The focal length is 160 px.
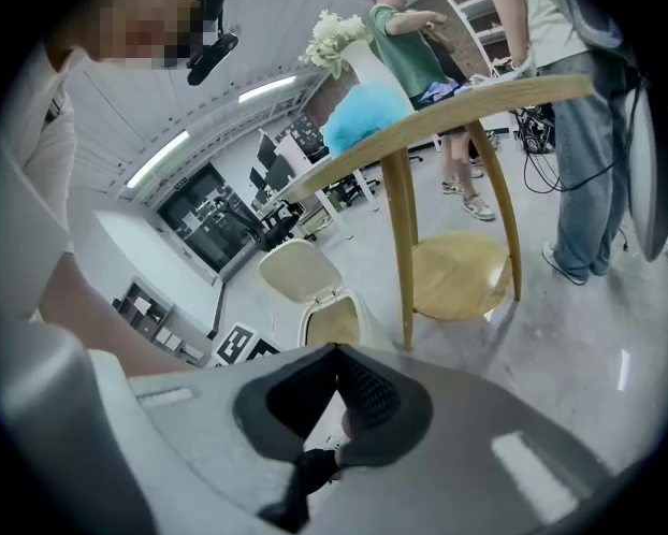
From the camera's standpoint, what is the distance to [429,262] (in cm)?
51.8

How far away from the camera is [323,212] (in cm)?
235.6

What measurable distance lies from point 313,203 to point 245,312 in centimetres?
173.8

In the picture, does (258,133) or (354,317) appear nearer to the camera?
(354,317)

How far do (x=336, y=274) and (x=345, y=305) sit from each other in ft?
0.412

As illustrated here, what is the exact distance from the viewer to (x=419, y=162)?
215.8cm

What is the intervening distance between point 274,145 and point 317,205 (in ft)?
3.588

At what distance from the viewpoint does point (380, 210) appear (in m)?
1.691

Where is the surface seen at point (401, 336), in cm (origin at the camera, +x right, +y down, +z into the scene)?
(30.4, 31.5, 67.3)

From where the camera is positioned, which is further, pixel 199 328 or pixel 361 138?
pixel 199 328

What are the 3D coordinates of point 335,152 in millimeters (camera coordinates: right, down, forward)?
(3, -252, 310)

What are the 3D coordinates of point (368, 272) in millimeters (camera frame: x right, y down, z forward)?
(241, 33, 1106)

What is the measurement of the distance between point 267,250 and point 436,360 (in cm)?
181.1

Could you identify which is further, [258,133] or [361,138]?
[258,133]

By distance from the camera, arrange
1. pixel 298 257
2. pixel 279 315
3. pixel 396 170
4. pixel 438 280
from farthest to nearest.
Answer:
pixel 279 315, pixel 438 280, pixel 298 257, pixel 396 170

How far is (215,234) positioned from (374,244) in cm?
435.7

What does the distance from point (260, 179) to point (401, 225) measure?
109.27 inches

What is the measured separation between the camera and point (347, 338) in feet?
2.118

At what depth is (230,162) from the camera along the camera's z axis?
342.6cm

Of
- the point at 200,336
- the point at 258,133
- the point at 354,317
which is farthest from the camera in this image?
the point at 258,133

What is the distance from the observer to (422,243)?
0.596 metres

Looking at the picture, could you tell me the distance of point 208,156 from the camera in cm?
286.1

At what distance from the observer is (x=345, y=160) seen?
97mm
